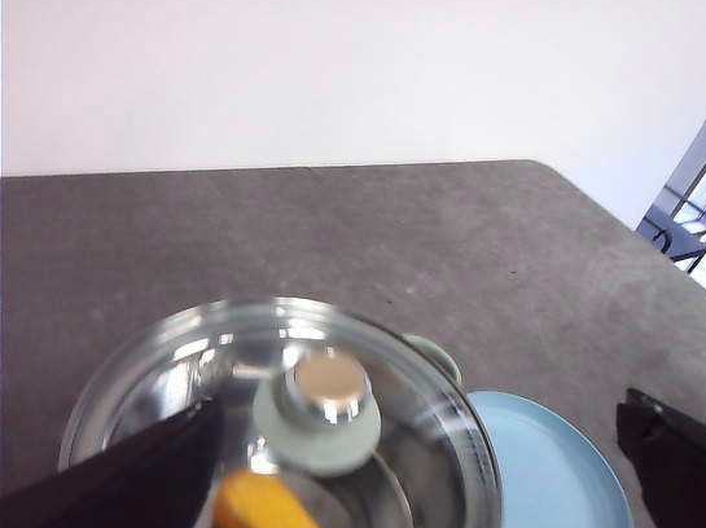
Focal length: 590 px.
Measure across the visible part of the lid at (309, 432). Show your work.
Actual size ≈ 24.5 cm
Opposite edges: (117, 353), (498, 511)
Size in pixels = sqrt((498 - 117)^2 + (511 - 353)^2) = 412 px
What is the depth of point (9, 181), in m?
0.628
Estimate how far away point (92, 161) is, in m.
0.683
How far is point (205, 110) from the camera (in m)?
0.720
